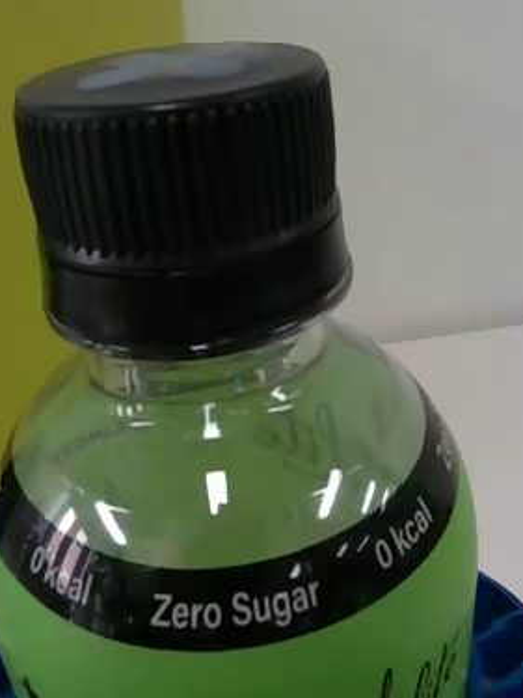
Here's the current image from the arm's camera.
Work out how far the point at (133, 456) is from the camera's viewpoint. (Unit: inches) 3.6 inches
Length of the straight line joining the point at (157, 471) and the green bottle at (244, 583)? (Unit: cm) 1.7 centimetres
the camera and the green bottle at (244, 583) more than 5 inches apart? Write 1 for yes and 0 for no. 0
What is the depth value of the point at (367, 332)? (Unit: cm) 41.4 centimetres
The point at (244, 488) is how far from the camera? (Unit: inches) 3.5 inches
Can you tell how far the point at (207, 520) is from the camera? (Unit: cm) 8.6 centimetres
